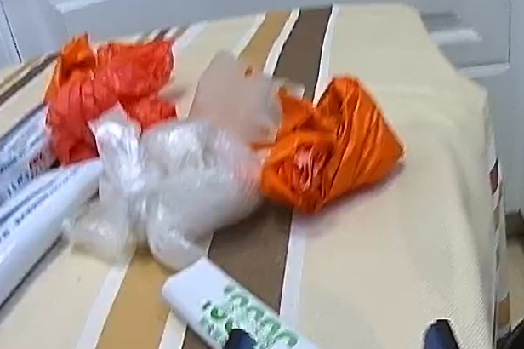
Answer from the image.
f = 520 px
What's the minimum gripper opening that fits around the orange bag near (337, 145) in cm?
It's about 4.9 cm across.
